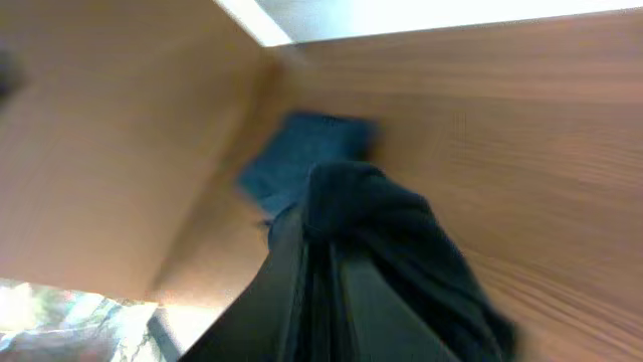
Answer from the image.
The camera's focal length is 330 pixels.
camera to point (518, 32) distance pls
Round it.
Approximately 46 cm.
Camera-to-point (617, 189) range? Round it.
Approximately 32 cm.
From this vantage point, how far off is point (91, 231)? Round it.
Approximately 61 cm.
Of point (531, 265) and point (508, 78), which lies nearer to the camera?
Point (531, 265).
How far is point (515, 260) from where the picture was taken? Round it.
Approximately 34 cm.
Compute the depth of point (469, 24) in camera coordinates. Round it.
Approximately 52 cm.
